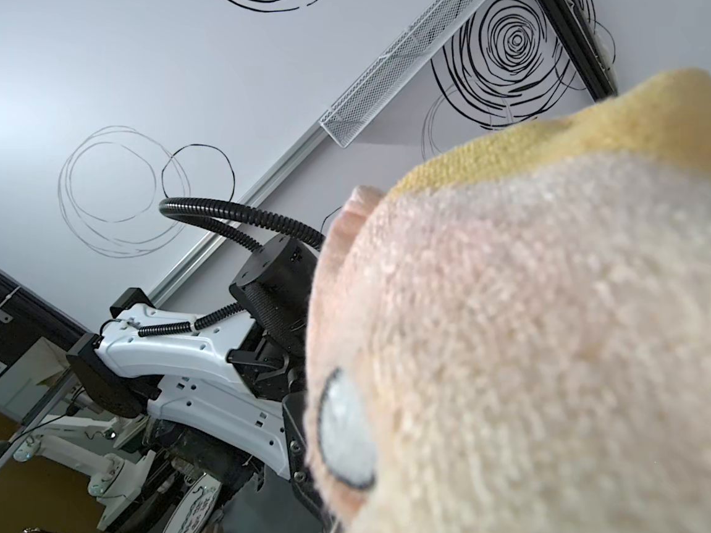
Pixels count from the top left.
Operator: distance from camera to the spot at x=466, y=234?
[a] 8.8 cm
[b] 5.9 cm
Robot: [b] 5.9 cm
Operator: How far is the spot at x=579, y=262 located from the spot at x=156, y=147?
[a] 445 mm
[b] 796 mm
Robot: [b] 796 mm
